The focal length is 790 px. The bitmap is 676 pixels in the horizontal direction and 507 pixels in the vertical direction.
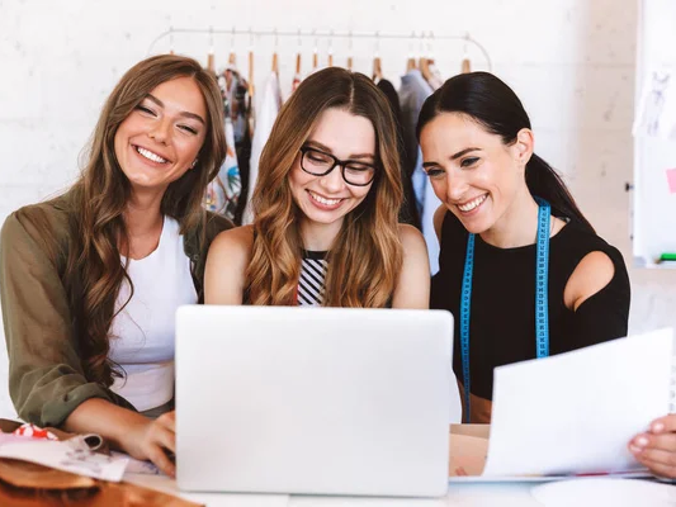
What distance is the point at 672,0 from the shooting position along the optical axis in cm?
244

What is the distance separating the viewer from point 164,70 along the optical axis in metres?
1.70

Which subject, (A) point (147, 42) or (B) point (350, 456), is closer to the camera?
(B) point (350, 456)

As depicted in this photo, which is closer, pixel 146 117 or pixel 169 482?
pixel 169 482

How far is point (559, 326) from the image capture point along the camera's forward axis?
1.65 m

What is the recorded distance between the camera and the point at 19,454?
37.7 inches

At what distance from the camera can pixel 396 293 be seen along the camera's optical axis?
1.74 m

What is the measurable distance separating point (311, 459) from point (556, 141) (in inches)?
85.9

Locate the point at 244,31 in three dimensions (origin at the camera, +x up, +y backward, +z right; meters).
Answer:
(0.79, -2.80, -0.33)

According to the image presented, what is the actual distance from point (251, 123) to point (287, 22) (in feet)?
1.61

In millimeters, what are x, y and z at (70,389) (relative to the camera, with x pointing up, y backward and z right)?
(-214, -1236, -420)

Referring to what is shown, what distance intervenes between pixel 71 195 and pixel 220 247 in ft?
1.13

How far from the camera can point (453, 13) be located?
9.23ft

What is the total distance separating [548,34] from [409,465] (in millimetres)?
2252

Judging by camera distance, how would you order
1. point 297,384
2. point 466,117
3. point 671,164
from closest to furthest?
point 297,384, point 466,117, point 671,164

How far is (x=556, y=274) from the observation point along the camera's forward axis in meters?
1.66

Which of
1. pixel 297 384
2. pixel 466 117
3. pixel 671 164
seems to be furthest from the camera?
pixel 671 164

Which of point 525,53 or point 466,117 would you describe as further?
point 525,53

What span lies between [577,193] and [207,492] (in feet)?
7.29

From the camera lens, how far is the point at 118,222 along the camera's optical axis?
173 centimetres

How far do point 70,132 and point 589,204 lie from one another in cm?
190

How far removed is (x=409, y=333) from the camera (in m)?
0.93

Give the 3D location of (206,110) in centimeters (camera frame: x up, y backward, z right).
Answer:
(32, -177, -30)
